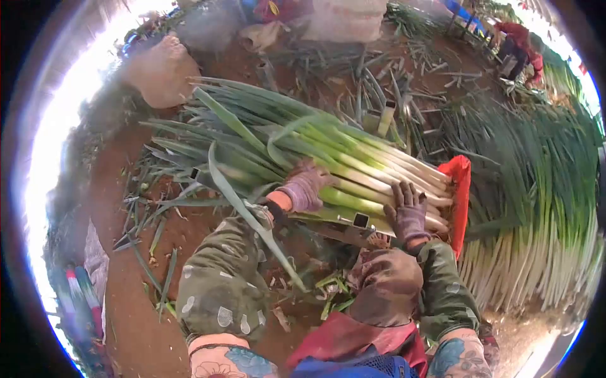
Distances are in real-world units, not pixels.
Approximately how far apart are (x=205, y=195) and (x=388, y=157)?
75.4cm

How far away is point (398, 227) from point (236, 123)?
491mm

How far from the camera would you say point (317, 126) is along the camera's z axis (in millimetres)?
503

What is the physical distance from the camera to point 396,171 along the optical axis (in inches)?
19.76

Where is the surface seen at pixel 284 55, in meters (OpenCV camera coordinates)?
(-0.214, -0.925, 1.056)

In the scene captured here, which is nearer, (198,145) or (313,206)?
(313,206)

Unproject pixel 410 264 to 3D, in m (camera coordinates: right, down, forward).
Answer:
(0.169, 0.131, 0.303)

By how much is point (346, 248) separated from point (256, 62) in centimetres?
126.4

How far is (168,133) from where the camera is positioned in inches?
19.64

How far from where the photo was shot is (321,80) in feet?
3.21

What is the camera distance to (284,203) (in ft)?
1.20

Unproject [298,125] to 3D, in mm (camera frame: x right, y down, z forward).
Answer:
(-49, -180, 499)

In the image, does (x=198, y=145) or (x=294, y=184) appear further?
(x=198, y=145)

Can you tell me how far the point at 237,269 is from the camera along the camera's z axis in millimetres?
250

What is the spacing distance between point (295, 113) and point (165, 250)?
40.63 inches

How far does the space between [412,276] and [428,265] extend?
0.06m

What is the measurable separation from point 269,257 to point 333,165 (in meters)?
0.49

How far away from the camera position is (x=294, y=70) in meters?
1.01

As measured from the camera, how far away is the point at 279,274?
72.7 centimetres

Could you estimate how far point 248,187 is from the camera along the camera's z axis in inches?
17.83
